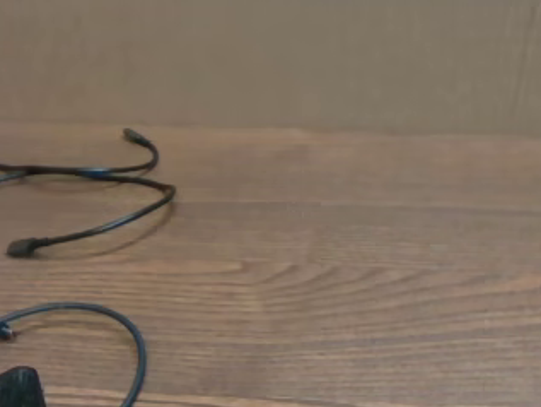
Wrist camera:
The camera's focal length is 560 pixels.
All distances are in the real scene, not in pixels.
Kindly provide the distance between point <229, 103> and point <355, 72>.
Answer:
145 mm.
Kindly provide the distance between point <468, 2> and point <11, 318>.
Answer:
487 mm.
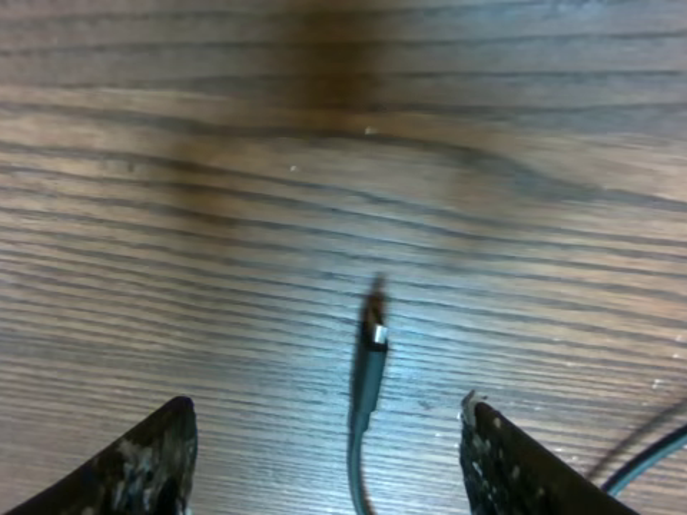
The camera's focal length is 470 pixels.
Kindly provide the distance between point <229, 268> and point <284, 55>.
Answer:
55 mm.
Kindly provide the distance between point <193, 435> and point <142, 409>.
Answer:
64 mm.
